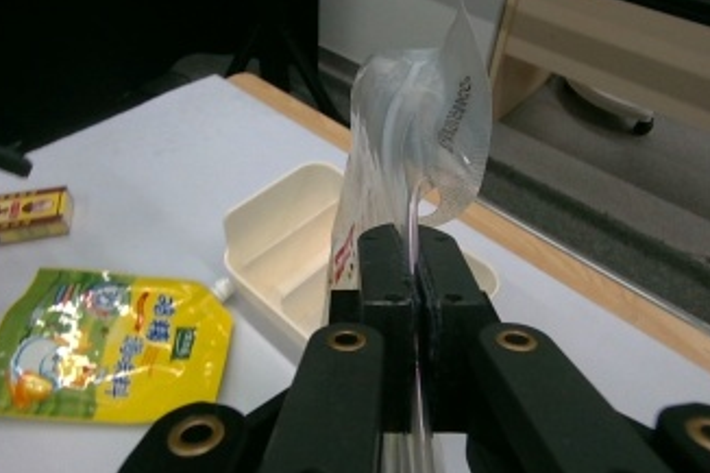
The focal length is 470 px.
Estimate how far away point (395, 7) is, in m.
1.625
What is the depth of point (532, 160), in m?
1.647
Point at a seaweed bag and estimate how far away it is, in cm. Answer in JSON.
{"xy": [414, 166], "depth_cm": 13.0}
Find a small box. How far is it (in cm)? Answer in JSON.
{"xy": [27, 216], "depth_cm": 51.8}
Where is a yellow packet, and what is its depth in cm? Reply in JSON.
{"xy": [105, 354], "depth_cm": 42.3}
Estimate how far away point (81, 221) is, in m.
0.548
